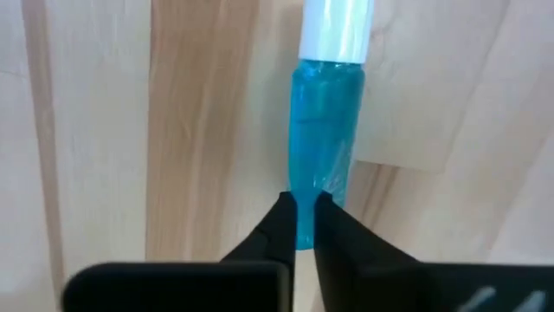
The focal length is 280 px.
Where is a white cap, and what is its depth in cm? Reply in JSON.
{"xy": [338, 18], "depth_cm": 9.3}
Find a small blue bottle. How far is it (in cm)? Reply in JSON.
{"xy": [327, 76], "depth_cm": 9.5}
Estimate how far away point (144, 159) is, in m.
0.116
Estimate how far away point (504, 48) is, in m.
0.107
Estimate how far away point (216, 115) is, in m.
0.111
